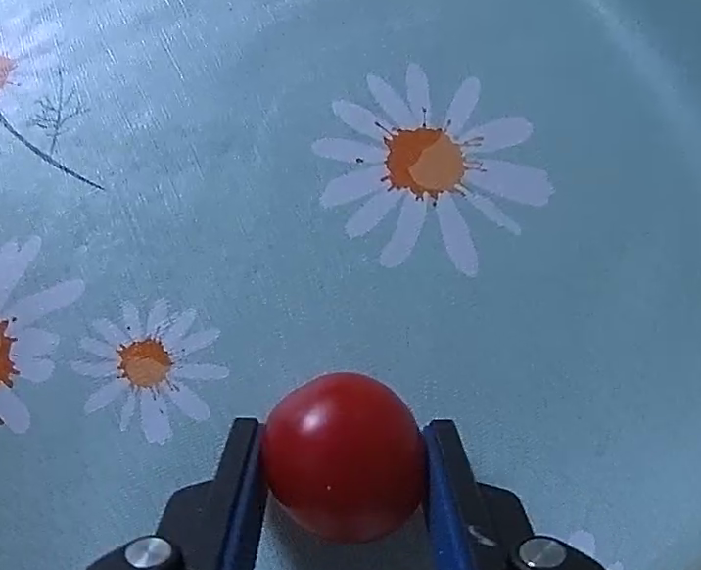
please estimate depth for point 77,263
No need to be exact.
The photo places point 77,263 at a depth of 15 centimetres.
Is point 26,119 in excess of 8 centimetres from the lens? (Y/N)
Y
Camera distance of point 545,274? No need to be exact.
The range from the camera to point 545,274 is 15 centimetres.
